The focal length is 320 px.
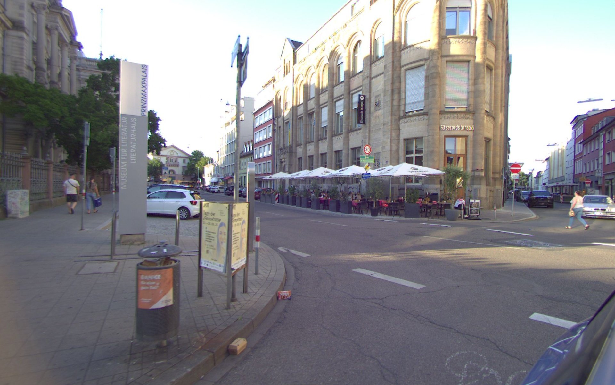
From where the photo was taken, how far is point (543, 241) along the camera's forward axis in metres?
8.71

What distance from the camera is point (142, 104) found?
25.6 ft

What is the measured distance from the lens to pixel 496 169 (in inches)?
1011

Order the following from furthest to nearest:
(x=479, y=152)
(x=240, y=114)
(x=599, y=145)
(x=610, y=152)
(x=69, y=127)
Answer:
1. (x=599, y=145)
2. (x=610, y=152)
3. (x=69, y=127)
4. (x=479, y=152)
5. (x=240, y=114)

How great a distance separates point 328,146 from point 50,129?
25364 mm

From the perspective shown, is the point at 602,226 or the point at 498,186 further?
the point at 498,186

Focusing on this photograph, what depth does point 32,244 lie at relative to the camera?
6.90 m

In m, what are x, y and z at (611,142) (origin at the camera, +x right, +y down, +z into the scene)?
(40.49, -5.80, 41.79)

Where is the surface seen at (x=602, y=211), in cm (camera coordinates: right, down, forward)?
(1685, 124, 1790)

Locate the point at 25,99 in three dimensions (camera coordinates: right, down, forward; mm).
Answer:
(-19339, -5959, 22125)

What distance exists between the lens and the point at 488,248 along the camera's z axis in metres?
7.76

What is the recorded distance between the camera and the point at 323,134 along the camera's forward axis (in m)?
39.3

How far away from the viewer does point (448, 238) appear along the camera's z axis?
925 cm

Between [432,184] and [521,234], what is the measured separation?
14.2m

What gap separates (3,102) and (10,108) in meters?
0.61

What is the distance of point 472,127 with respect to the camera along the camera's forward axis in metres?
23.8

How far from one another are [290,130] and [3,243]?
40.4 metres

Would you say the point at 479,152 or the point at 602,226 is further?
the point at 479,152

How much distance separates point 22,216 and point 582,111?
278ft

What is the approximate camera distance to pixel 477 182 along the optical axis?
23504 millimetres

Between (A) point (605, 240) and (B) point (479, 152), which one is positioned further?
(B) point (479, 152)

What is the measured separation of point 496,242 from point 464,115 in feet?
58.5

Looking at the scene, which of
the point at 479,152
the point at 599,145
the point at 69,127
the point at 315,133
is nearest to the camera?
the point at 479,152
